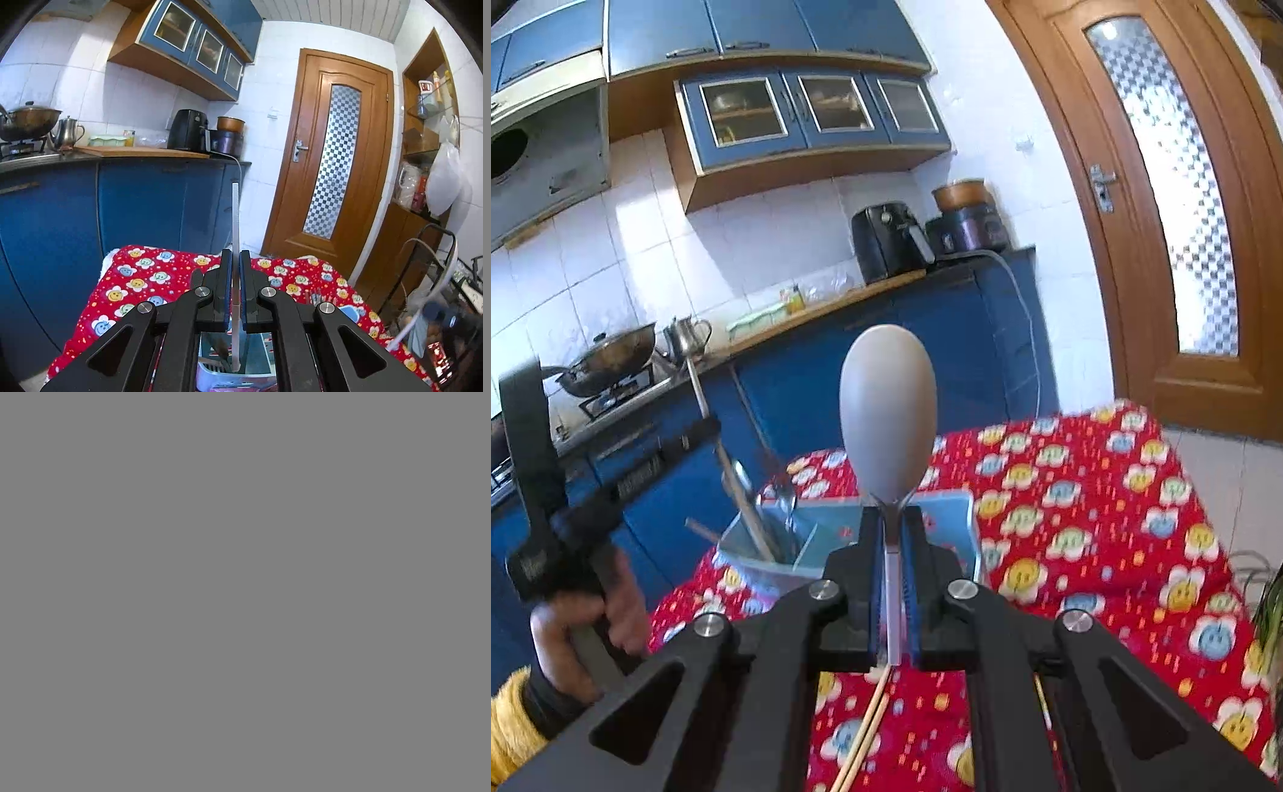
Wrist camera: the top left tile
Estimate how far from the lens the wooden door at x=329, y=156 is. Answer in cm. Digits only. 130.3
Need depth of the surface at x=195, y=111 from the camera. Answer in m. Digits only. 1.074
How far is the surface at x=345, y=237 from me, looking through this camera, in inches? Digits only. 52.8
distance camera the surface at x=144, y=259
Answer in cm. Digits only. 37.6
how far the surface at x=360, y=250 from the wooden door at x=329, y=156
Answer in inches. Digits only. 32.2
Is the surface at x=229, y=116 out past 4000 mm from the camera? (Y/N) N
